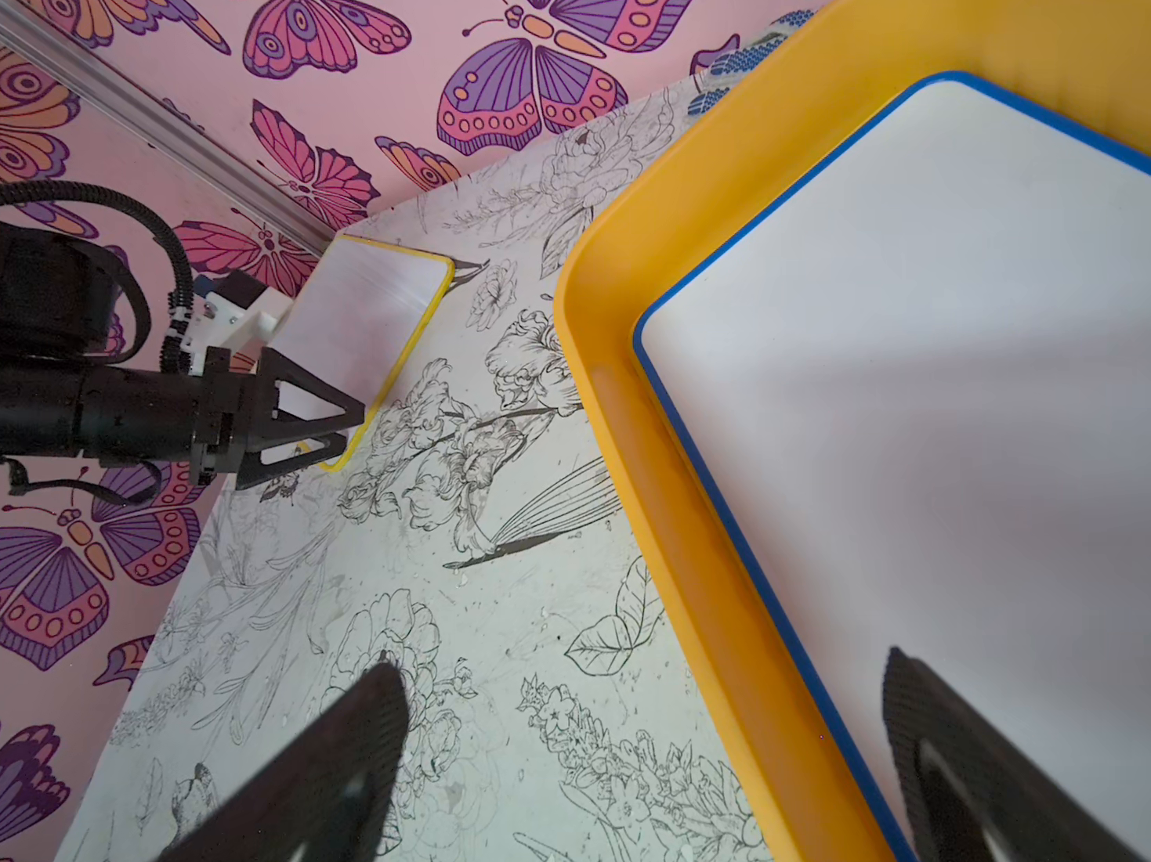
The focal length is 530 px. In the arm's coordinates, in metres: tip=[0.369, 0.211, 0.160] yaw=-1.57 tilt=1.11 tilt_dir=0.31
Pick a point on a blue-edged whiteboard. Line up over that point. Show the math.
Blue-edged whiteboard: at (1034, 394)
Spot straight below the gripper: (835, 725)
Error right in the picture ~ 0.092 m
Error up in the picture ~ 0.099 m
Picture right, in the arm's axes = (cos(yaw), sin(yaw)) = (cos(-1.57), sin(-1.57)) = (0.001, -1.000)
Picture up, in the arm's axes = (-sin(yaw), cos(yaw)) = (1.000, 0.001)
Move = error right * picture right + error up * picture up = 0.092 * (0.001, -1.000) + 0.099 * (1.000, 0.001) = (0.099, -0.092) m
New position = tip + move = (0.369, 0.211) + (0.099, -0.092) = (0.468, 0.119) m
Distance to move = sqrt(0.099**2 + (-0.092)**2) = 0.135 m
Lined up before moving (within 0.02 m)? 0.135 >= 0.02, so no
